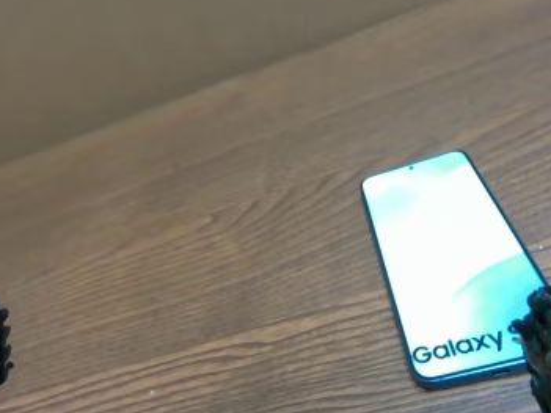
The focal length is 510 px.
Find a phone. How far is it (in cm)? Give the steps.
Location: (462, 274)
Edge pixels: (390, 288), (524, 250)
Apparent span = sqrt((524 - 390)**2 + (288 - 250)**2) = 139 px
True span ~ 7.3 cm
Depth = focal length * true span / apparent span = 510 * 7.3 / 139 = 26.8 cm
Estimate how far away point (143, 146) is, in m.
0.566
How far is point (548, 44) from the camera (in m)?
0.432
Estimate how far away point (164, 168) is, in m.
0.508
